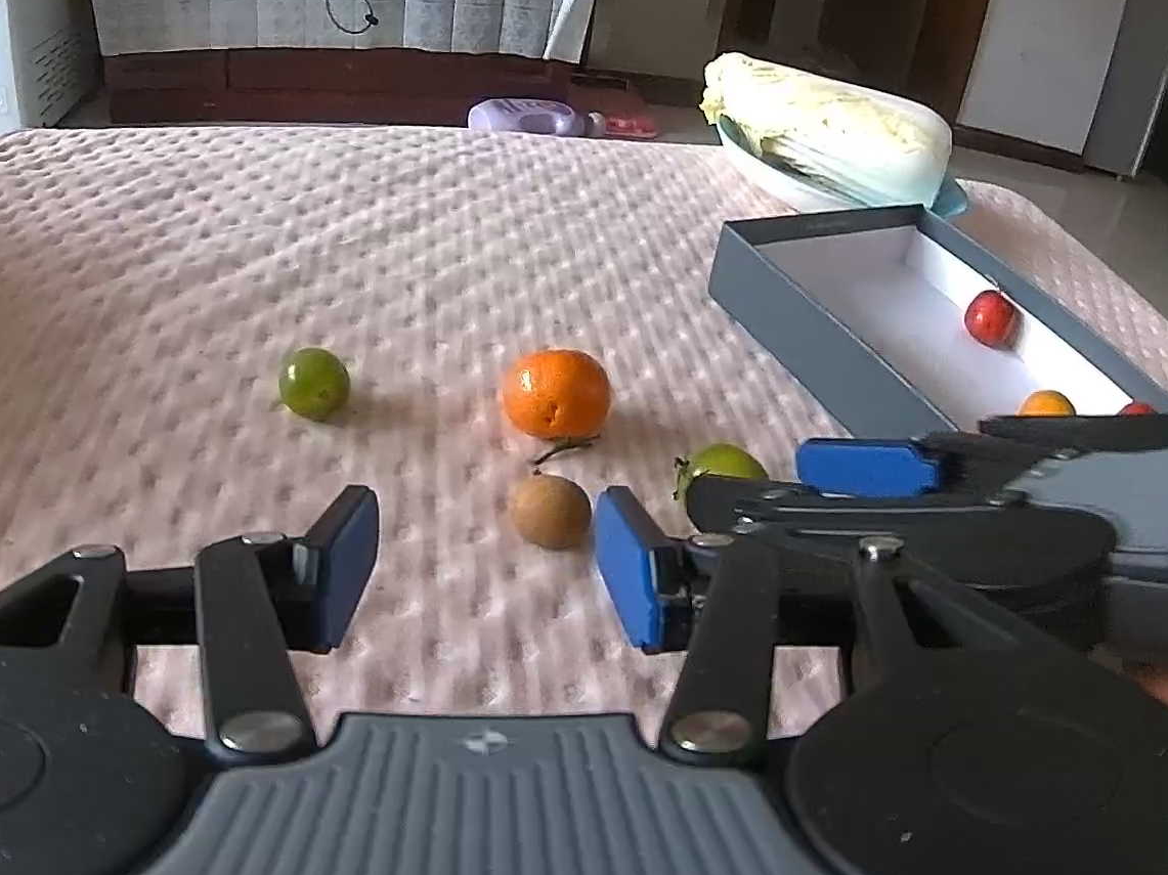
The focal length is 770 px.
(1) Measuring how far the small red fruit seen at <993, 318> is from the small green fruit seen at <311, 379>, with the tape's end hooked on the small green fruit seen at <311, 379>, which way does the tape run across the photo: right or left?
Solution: right
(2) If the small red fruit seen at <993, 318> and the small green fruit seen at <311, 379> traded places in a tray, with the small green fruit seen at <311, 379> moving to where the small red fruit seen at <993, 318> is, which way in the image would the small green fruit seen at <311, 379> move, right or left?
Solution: right
